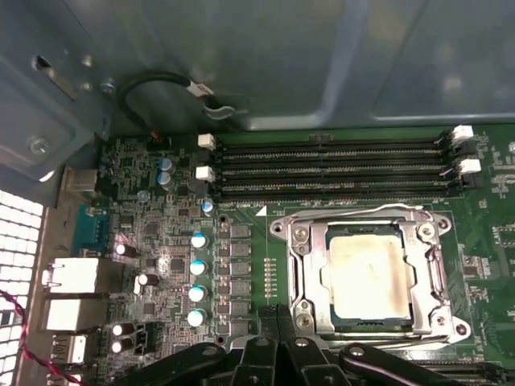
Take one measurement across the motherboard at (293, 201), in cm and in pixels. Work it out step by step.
Actual span ≈ 11.6 cm
Edges: (291, 131), (299, 331)
Span in the image = √((299 − 291)² + (331 − 131)²) = 200 px
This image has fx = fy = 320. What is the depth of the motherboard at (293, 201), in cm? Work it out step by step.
Depth = focal length × actual span / span in the image = 320 × 11.6 / 200 = 18.6 cm
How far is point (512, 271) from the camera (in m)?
0.17
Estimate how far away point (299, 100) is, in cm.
17.8
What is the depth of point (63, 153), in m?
0.15
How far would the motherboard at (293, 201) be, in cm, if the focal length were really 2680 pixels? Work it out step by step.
Depth = focal length × actual span / span in the image = 2680 × 11.6 / 200 = 155.4 cm
